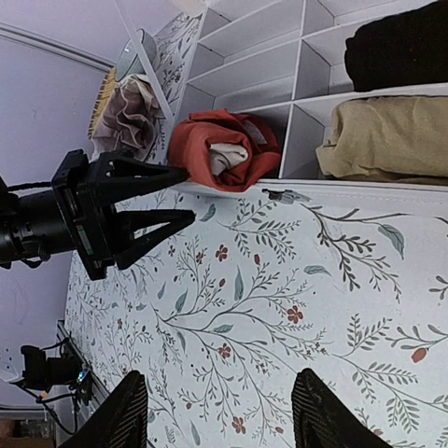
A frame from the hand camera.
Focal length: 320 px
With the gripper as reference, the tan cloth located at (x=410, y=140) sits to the right.
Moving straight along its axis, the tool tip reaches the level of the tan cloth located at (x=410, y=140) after 3.2 inches.
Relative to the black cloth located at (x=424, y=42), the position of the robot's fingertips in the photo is lower.
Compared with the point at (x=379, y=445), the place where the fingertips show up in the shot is higher.
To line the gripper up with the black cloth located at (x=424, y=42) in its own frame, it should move 4.4 inches to the right and 4.7 inches up.
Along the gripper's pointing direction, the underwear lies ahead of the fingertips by 6.4 inches.
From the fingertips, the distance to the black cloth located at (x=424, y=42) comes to 7.4 inches.
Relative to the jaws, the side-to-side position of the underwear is 0.2 inches to the right.
